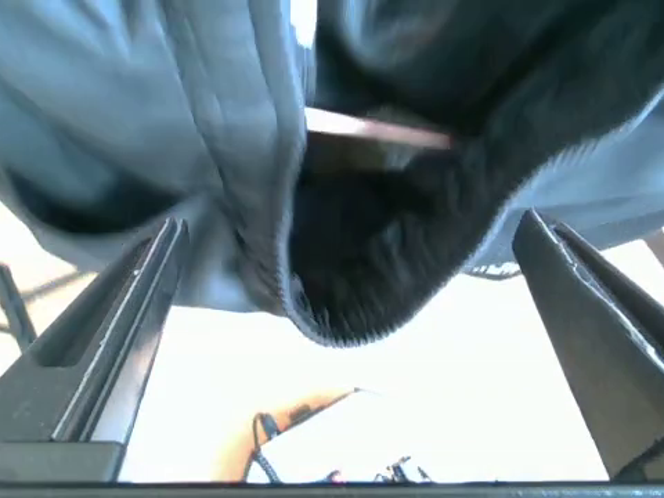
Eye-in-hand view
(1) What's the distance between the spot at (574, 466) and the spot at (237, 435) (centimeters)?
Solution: The distance is about 88.3 cm.
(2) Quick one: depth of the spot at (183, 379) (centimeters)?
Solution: Its depth is about 114.1 cm.
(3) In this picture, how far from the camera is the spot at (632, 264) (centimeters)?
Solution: About 141.4 cm.
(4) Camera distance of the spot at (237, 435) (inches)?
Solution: Estimated at 43.5 in.
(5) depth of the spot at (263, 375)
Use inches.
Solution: Estimated at 45.9 in.
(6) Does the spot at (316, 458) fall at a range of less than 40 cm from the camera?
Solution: no
